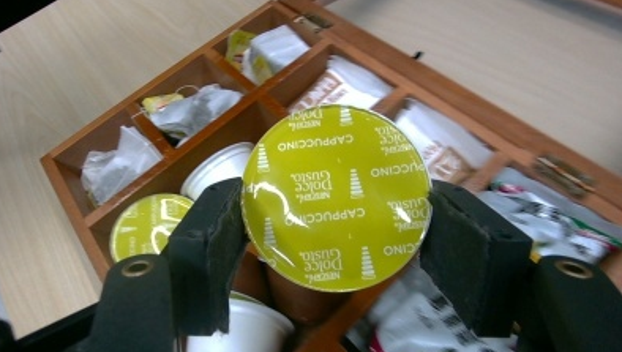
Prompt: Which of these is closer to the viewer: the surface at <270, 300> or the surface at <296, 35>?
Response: surface at <270, 300>

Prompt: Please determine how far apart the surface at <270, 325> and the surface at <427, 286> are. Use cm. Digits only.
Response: 7.1

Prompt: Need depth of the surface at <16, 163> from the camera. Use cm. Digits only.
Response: 27.6

